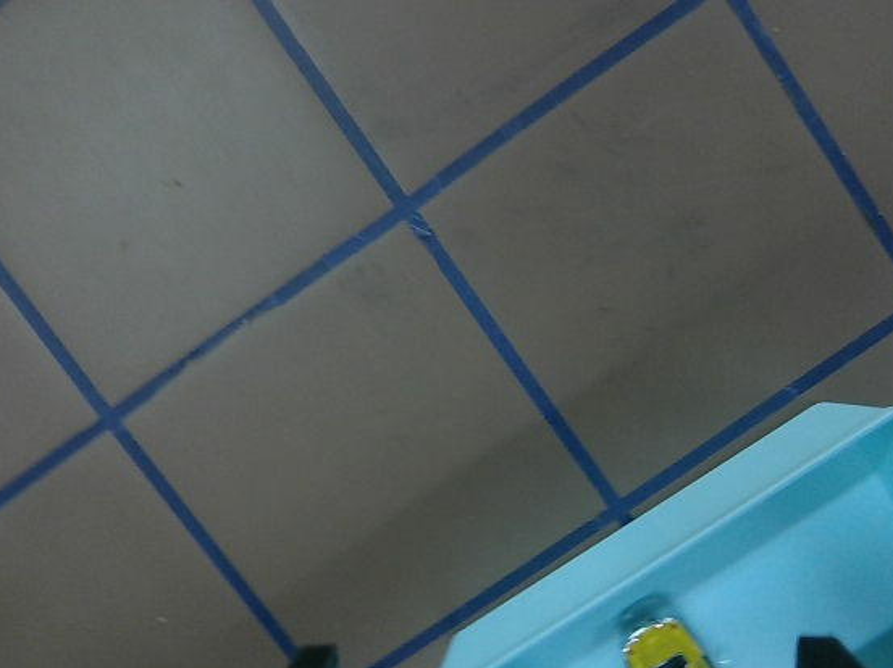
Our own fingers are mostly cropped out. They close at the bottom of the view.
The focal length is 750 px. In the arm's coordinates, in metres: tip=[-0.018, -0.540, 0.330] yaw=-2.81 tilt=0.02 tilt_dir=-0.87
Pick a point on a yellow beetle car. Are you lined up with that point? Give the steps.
Yellow beetle car: at (667, 660)
Going straight down, the gripper lands at: (531, 438)
Gap right in the picture ≈ 0.084 m
Gap up in the picture ≈ -0.139 m
Picture right, in the arm's axes = (cos(yaw), sin(yaw)) = (cos(-2.81), sin(-2.81)) = (-0.946, -0.326)
Picture up, in the arm's axes = (-sin(yaw), cos(yaw)) = (0.326, -0.946)
Move = gap right * picture right + gap up * picture up = 0.084 * (-0.946, -0.326) + (-0.139) * (0.326, -0.946) = (-0.125, 0.104) m
Goal = tip + move = (-0.018, -0.540) + (-0.125, 0.104) = (-0.143, -0.436) m
Length of the move = sqrt((-0.125)^2 + 0.104^2) = 0.163 m
Lined up (within 0.02 m)? 0.163 >= 0.02, so no
